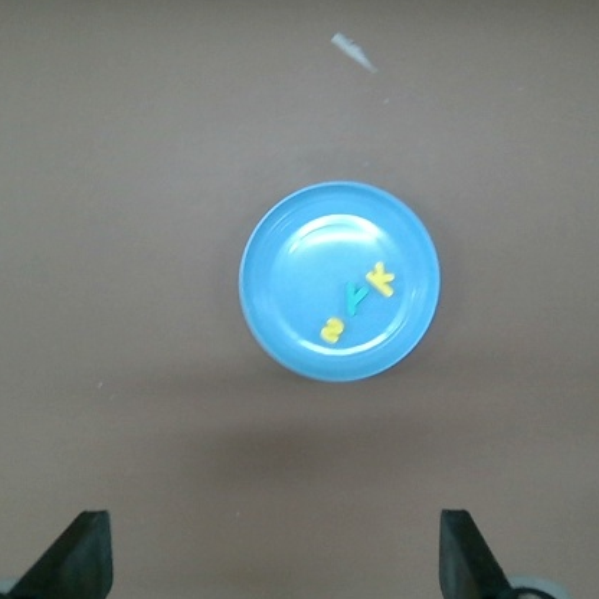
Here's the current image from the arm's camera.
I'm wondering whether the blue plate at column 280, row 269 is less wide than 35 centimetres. yep
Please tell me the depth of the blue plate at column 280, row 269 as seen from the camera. around 22.2 inches
